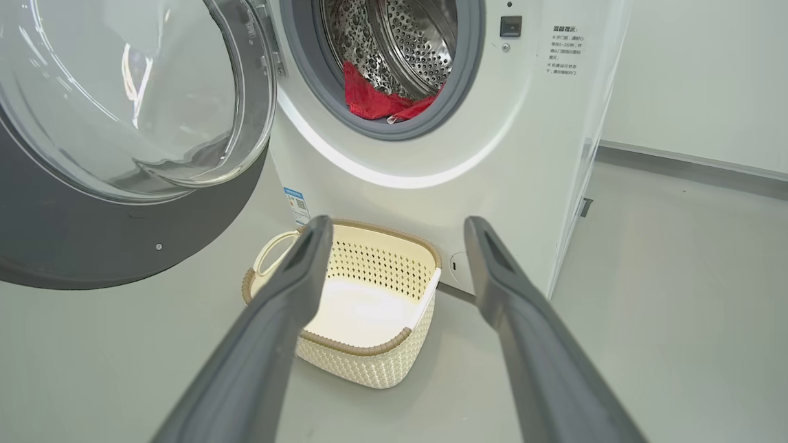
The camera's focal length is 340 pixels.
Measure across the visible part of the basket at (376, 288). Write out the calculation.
True span ≈ 25.2 cm
Edge pixels: (349, 380), (394, 230)
Span in the image = √((394 - 349)² + (380 - 230)²) = 157 px
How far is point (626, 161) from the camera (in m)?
0.965
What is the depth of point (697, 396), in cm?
46.5
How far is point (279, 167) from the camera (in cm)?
72.9
